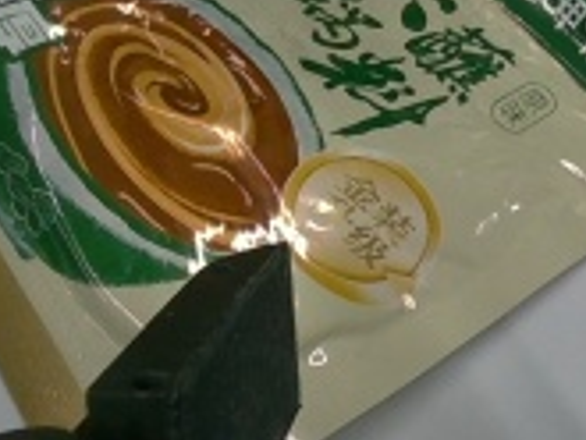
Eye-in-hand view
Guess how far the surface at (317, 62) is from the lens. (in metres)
Roughly 0.157 m.
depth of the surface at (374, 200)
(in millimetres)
Depth: 142 mm.
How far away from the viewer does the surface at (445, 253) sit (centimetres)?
The surface at (445, 253) sits about 14.1 cm away.
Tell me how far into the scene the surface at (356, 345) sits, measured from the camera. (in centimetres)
Estimated at 13.0 cm.
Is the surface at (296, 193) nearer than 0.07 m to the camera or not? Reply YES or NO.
NO.
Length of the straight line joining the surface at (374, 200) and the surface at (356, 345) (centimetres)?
About 2.8 cm apart.
